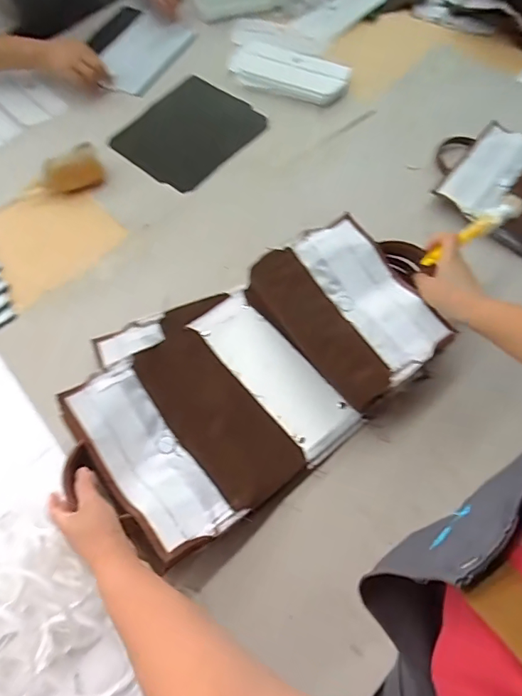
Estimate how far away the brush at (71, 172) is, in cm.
77.3
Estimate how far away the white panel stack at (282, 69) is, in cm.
87.4
